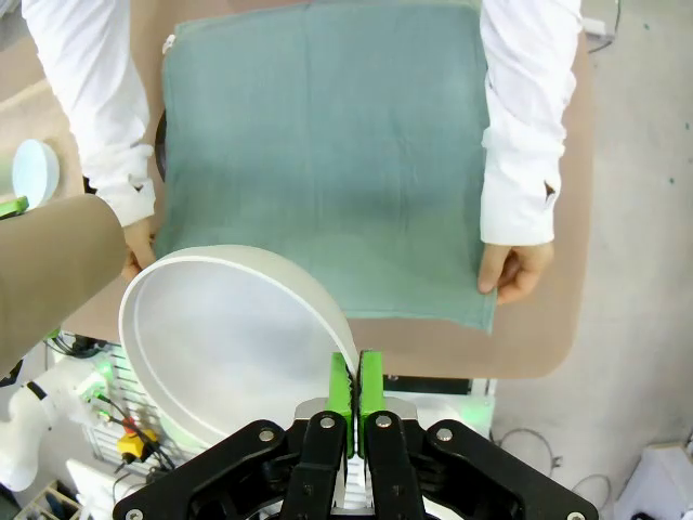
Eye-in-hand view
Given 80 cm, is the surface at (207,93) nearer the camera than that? yes
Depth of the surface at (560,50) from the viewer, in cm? approx. 27.4 cm
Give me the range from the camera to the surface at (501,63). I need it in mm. approx. 299 mm
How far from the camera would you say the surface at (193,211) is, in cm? approx. 47.9 cm
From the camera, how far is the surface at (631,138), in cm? approx. 111.4 cm
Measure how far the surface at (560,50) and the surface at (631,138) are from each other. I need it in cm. approx. 122.5 cm
